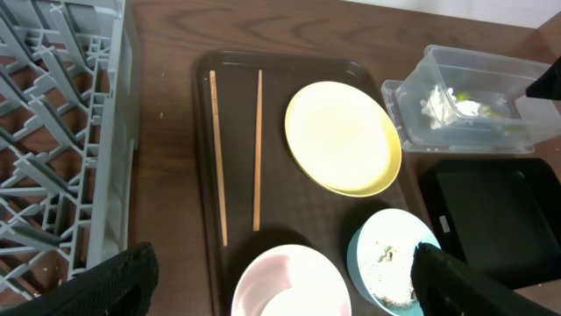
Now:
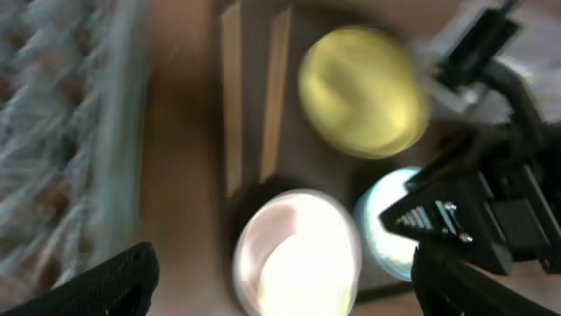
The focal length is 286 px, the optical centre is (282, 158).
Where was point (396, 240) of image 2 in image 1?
[388, 282]
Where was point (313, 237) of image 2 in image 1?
[304, 288]
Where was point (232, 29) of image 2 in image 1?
[213, 93]
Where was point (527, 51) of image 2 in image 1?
[486, 86]
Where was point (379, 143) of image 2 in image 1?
[360, 186]
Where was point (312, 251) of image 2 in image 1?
[305, 302]
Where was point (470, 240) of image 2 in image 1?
hidden
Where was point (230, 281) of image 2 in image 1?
out of view
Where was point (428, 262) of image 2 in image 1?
on the gripper
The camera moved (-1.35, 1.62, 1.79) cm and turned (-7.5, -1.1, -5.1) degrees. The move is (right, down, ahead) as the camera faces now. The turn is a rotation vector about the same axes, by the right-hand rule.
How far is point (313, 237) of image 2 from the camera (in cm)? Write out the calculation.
Same point in image 1: (304, 288)
Lens distortion: small
With the camera's turn undone = (304, 288) rotated by (7.5, 1.1, 5.1) degrees = (299, 247)
Shift in x = 299 - 313 = -14 px
Pixels from centre = 299 - 282 = 17 px
Depth = (focal length * move right - pixels from centre * move ahead) / shift = (286 * (-1.35) - 17 * 1.79) / (-14) = (-386.1 - 30.43) / (-14) = -416.53 / (-14) = 29.8 cm
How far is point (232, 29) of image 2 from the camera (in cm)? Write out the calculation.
Same point in image 1: (213, 93)
Lens distortion: small
With the camera's turn undone = (213, 93) rotated by (7.5, 1.1, 5.1) degrees = (224, 47)
Shift in y = 47 - 29 = 18 px
Pixels from centre = 47 - 158 = -111 px
Depth = (focal length * move down - pixels from centre * move ahead) / shift = (286 * 1.62 - (-111) * 1.79) / 18 = (463.32 - (-198.69)) / 18 = 662.01 / 18 = 36.8 cm
